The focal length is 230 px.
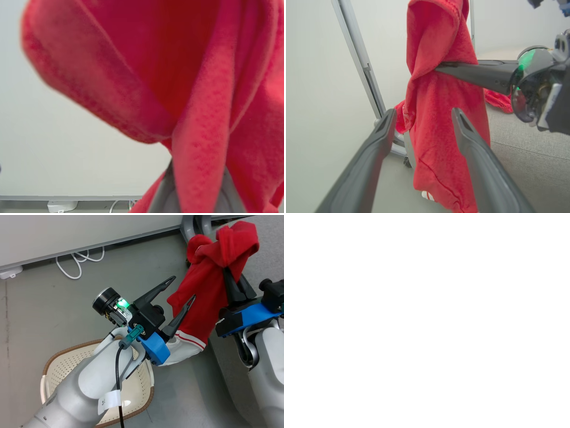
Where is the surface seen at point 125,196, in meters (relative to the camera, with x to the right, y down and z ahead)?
(-0.058, 0.302, 0.771)

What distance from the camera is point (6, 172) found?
32.88 inches

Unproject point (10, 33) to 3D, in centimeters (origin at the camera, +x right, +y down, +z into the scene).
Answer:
(-31.7, -17.8, 65.5)

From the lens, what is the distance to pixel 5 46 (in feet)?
2.201

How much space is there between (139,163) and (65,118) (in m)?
0.245

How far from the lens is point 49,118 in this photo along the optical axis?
0.722 meters

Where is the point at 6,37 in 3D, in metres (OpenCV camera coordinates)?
(-0.330, -0.169, 0.661)

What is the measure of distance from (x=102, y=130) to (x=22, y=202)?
52.7cm

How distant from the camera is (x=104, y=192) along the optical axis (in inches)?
30.81

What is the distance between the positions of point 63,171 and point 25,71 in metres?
0.320

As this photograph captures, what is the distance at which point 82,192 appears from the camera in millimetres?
802

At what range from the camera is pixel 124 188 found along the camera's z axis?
2.488 ft

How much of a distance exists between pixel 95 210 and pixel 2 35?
60.4 centimetres

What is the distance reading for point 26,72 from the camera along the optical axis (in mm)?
683

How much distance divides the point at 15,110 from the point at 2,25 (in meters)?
0.225

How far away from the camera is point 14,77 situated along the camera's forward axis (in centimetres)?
69.8

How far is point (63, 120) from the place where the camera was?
71.3 cm
